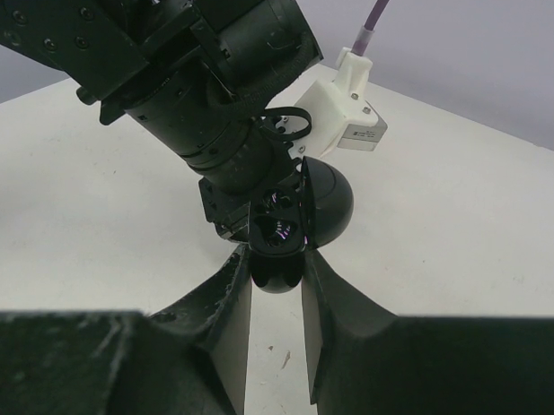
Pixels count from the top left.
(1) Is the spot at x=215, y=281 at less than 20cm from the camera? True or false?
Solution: True.
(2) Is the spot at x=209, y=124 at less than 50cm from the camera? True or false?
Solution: True.
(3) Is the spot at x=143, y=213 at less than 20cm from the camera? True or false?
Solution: False.
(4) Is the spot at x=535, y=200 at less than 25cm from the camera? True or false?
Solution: False.
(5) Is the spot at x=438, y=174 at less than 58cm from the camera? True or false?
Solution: True.
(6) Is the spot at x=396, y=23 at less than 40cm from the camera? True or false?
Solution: False.
